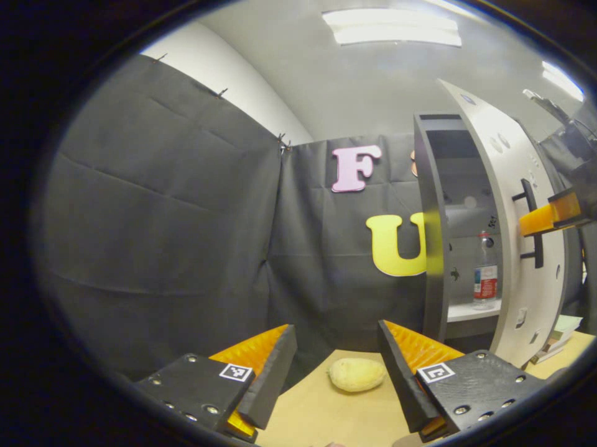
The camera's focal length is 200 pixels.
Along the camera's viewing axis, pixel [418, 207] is 84.4 centimetres out.
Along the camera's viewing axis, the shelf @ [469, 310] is 32.5 centimetres out.
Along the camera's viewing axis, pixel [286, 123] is 211.0 centimetres out.
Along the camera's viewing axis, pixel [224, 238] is 87.1 centimetres out.
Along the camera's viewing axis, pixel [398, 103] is 175.0 centimetres out.
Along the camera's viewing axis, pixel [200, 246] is 74.8 centimetres out.
